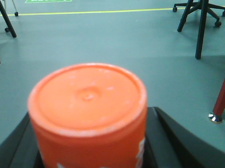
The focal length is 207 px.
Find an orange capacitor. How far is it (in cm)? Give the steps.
Position in the image: (87, 110)
Opposite edges: (30, 117), (146, 117)
Span in pixels = 146 - 30 = 116 px
True span ≈ 4.2 cm
Depth = focal length * true span / span in pixels = 207 * 4.2 / 116 = 7.5 cm
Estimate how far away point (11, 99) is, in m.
1.559
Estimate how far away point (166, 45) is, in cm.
202.8
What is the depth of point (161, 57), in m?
1.872
